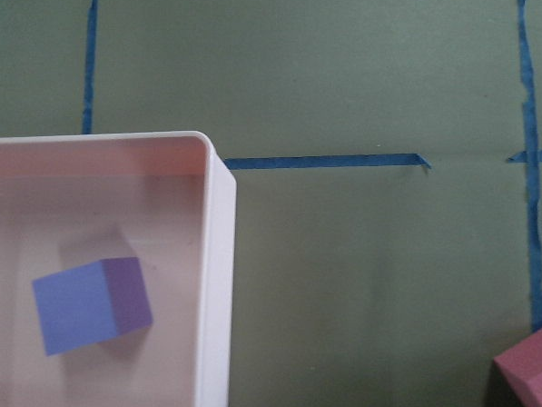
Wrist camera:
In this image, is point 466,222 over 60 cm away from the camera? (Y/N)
N

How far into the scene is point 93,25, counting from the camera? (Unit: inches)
~16.6 in

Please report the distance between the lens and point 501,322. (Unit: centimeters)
~33.2 cm

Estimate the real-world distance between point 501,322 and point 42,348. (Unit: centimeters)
~40.1 cm

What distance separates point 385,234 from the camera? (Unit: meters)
~0.353 m

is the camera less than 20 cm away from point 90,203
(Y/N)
N

